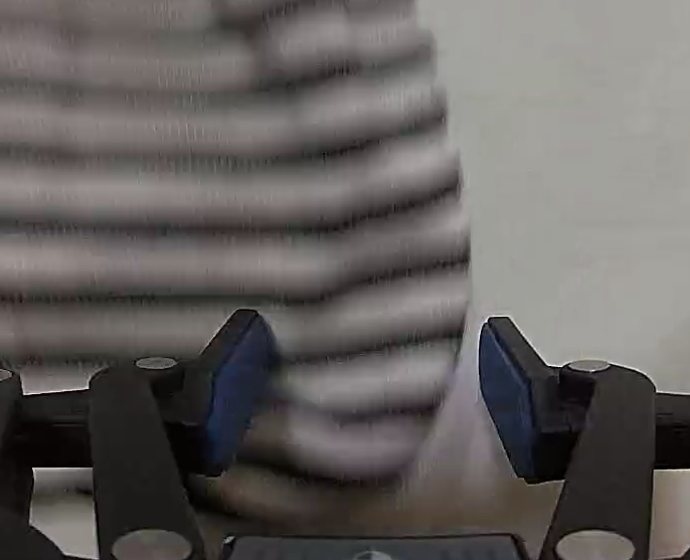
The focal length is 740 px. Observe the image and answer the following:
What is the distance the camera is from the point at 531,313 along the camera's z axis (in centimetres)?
21.0

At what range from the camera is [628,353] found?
0.21m

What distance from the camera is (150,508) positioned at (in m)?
0.07

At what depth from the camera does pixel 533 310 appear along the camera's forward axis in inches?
8.28

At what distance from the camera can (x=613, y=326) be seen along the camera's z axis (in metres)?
0.21

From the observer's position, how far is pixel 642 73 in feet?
0.75

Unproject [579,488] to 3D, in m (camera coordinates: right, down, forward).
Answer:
(0.023, 0.021, 0.071)

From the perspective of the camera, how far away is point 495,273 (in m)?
0.21

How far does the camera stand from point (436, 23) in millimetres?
223

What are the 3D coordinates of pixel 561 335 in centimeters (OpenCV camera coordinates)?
(6.1, 1.7, 20.9)

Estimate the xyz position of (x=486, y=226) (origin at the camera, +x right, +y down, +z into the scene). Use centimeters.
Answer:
(4.1, -1.5, 21.4)

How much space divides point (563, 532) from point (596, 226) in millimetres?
167

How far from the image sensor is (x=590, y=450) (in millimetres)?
78
